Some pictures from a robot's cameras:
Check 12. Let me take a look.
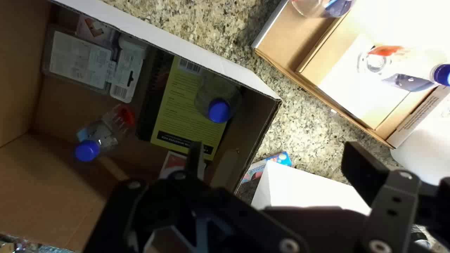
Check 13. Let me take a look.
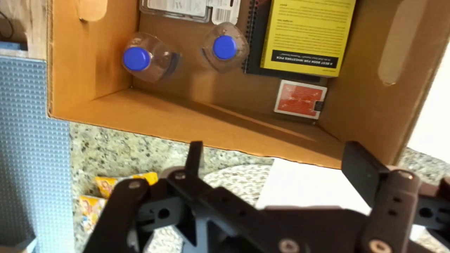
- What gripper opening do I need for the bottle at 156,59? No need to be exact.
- 0.08 m
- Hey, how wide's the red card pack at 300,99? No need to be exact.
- 0.07 m
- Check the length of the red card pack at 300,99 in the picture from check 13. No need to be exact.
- 0.09 m
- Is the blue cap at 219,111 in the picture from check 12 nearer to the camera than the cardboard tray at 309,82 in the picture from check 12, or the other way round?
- the blue cap
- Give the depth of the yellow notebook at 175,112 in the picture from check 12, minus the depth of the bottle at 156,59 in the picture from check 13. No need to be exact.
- 0.16 m
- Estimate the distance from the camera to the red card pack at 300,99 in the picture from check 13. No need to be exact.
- 0.51 m
